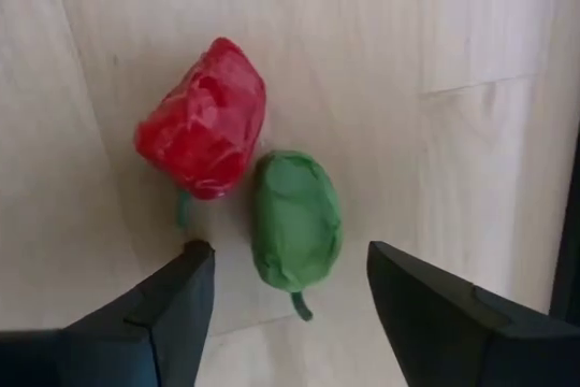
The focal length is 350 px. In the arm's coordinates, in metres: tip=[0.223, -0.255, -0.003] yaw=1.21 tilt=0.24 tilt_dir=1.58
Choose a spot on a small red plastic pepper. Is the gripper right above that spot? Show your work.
Small red plastic pepper: pixel (197, 134)
Where the gripper would land: (290, 255)
Gap right in the image: about -0.028 m
Gap up in the image: about 0.040 m
Image right, in the arm's axes = (cos(yaw), sin(yaw)) = (cos(1.21), sin(1.21)) = (0.353, 0.936)
Image up, in the arm's axes = (-sin(yaw), cos(yaw)) = (-0.936, 0.353)
Move = gap right * image right + gap up * image up = -0.028 * (0.353, 0.936) + 0.040 * (-0.936, 0.353) = (-0.047, -0.012) m
New position = tip + move = (0.223, -0.255) + (-0.047, -0.012) = (0.176, -0.267) m
Length of the move = sqrt((-0.047)^2 + (-0.012)^2) = 0.049 m
Lined up (within 0.02 m)? 0.049 >= 0.02, so no
